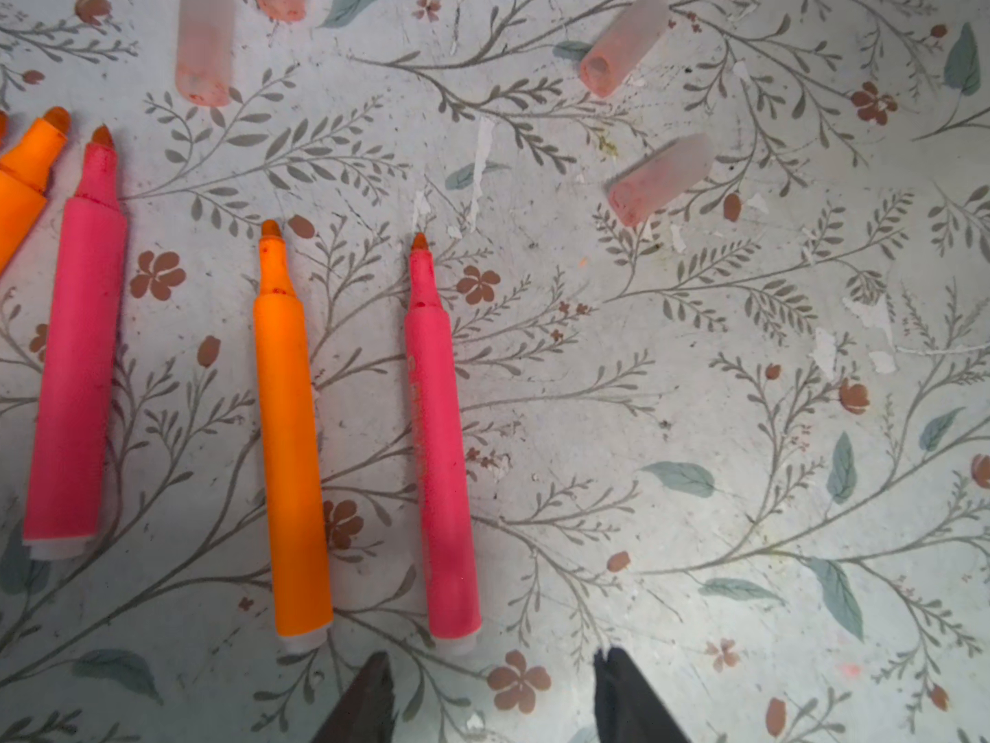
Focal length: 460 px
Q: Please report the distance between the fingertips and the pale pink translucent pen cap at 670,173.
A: approx. 0.165 meters
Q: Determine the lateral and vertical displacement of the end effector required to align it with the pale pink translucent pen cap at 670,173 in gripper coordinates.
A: 0.066 meters right, 0.085 meters up
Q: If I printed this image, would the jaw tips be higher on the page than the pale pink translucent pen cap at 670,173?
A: no
